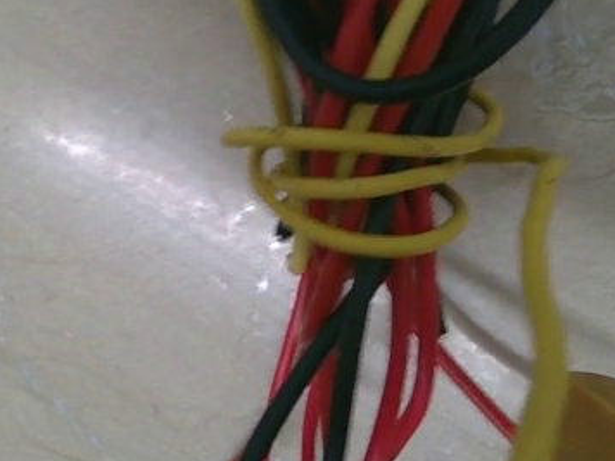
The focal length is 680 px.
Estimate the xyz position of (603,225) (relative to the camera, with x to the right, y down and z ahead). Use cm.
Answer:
(5.4, -0.1, 13.0)

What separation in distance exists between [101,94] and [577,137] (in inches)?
3.73

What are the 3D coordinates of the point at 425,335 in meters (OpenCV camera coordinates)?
(0.019, 0.016, 0.113)

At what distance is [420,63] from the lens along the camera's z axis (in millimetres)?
86

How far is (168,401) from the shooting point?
6.52 inches

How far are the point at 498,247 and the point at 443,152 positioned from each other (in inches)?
1.91

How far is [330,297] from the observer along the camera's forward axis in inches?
3.95

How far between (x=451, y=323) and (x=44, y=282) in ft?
0.31

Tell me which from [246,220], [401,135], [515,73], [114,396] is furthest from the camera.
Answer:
[114,396]

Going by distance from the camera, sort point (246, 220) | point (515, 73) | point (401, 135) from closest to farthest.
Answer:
point (401, 135), point (515, 73), point (246, 220)

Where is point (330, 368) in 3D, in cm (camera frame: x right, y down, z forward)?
(0.3, 2.0, 10.3)

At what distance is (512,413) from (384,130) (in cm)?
8.3

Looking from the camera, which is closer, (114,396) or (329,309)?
(329,309)

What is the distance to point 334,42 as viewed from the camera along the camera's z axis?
0.287 ft

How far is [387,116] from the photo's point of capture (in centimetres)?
8.8

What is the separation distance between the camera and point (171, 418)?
0.17 m

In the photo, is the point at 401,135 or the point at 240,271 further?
the point at 240,271

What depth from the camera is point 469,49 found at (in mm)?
81

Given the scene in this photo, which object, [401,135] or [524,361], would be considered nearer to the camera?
[401,135]

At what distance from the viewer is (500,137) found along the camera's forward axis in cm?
12.8

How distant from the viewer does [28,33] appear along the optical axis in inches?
5.49

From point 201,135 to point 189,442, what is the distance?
77mm

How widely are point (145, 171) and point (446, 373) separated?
0.08 m
